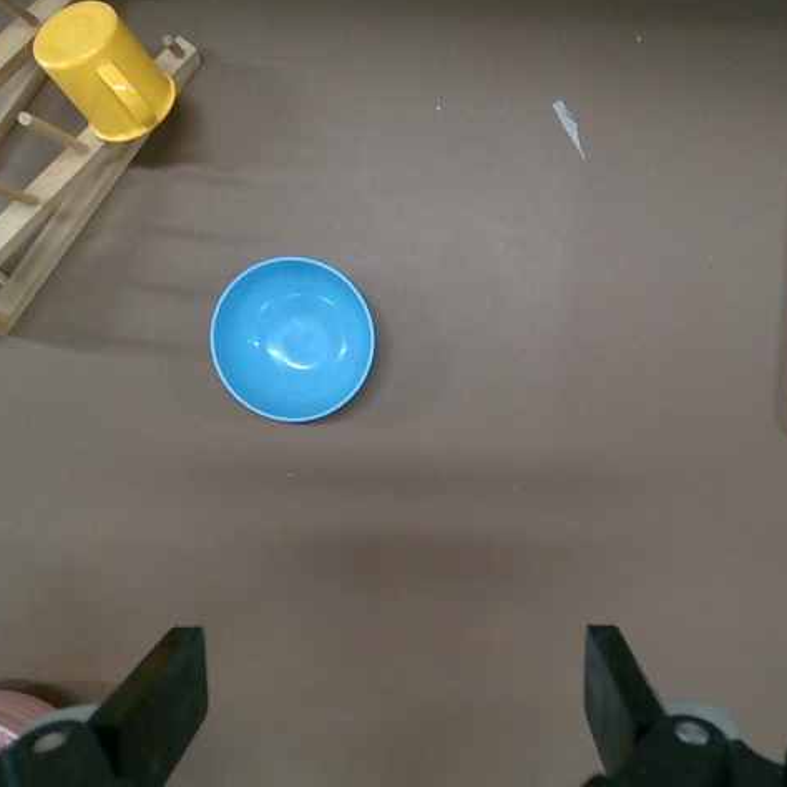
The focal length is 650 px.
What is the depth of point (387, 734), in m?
0.611
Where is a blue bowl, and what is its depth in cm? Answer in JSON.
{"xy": [291, 337], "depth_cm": 56.4}
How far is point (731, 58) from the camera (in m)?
0.559
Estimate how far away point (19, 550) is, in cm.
59.5
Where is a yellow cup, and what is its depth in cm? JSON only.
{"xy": [88, 52], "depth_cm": 44.0}
